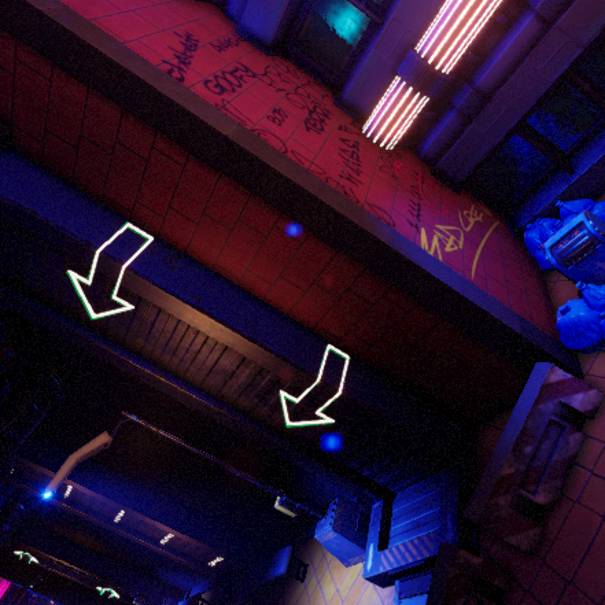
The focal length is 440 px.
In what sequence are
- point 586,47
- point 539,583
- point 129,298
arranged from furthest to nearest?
point 586,47
point 129,298
point 539,583

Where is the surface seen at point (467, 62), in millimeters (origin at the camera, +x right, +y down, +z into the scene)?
(3107, -4501, 8418)

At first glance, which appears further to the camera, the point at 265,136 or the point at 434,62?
the point at 434,62

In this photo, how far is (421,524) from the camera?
7.71 m

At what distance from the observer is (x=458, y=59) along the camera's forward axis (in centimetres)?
788

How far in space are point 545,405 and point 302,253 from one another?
413 cm

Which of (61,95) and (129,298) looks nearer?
(61,95)

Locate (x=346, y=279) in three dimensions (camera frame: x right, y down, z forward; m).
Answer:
(0.69, -0.35, 6.86)

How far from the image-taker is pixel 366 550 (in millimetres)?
8313

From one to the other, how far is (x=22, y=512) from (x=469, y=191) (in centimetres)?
1756

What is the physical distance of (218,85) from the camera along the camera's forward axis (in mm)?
6867

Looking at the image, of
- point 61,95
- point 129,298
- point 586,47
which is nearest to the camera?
point 61,95

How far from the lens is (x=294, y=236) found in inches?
261

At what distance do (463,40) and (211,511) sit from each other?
43.5ft

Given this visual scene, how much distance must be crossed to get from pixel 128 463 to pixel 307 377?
8.10 metres

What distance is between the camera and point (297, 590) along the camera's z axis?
10.7m

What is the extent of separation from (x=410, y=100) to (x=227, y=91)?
3.40 metres

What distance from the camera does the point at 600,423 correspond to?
234 inches

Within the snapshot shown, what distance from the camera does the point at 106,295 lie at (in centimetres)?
739

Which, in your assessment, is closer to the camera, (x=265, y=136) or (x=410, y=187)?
(x=265, y=136)

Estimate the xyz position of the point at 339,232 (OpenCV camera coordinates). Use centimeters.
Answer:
(52, -96, 617)

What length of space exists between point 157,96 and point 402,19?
191 inches

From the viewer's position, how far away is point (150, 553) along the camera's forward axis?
17002mm
